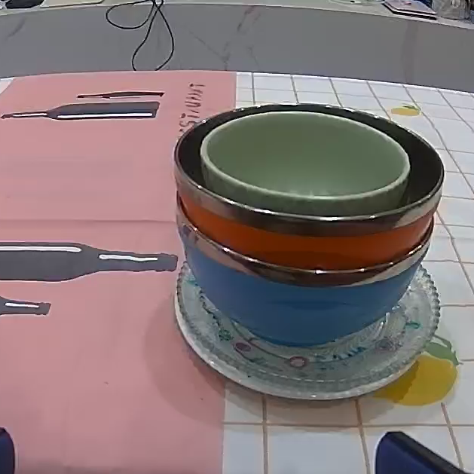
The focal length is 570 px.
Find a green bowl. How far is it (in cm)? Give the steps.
Location: (295, 161)
Endpoints: (201, 155), (408, 169)
Apparent span = √((408 - 201)² + (169 - 155)²) = 207 px
True span ≈ 9.3 cm
Depth = focal length × true span / apparent span = 570 × 9.3 / 207 = 25.6 cm
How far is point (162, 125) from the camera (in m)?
0.527
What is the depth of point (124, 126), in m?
0.528
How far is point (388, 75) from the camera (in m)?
1.502
